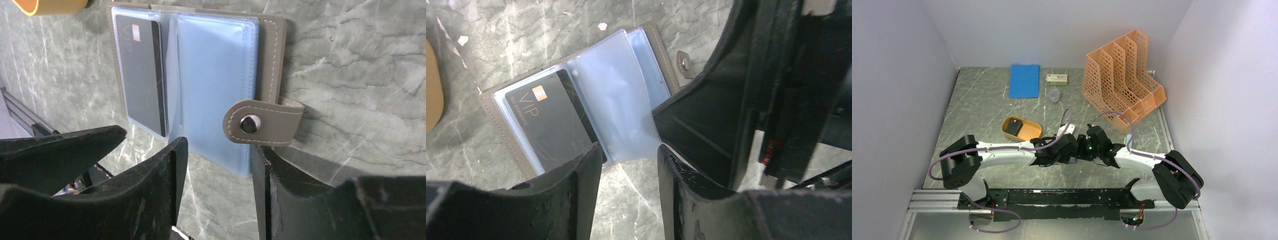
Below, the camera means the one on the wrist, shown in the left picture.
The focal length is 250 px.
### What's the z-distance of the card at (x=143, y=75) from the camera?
190 mm

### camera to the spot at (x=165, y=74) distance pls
173 mm

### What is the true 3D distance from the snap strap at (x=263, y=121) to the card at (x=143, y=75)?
106 mm

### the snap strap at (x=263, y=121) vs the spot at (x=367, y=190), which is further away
the snap strap at (x=263, y=121)

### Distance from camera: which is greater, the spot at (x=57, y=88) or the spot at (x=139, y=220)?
the spot at (x=57, y=88)

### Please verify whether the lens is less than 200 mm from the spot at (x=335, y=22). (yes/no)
yes

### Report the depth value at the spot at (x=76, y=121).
360 mm

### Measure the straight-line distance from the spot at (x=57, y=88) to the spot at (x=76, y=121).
57 mm

